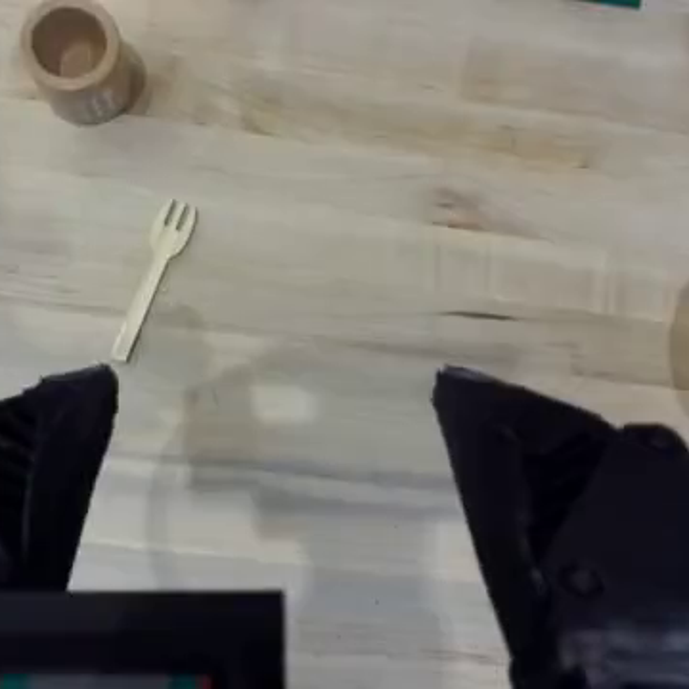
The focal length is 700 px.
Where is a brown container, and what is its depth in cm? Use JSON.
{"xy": [79, 56], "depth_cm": 45.1}
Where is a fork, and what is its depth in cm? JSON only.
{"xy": [173, 228], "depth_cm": 46.4}
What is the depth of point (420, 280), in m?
0.479
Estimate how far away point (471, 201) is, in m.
0.485
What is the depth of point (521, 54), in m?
0.495
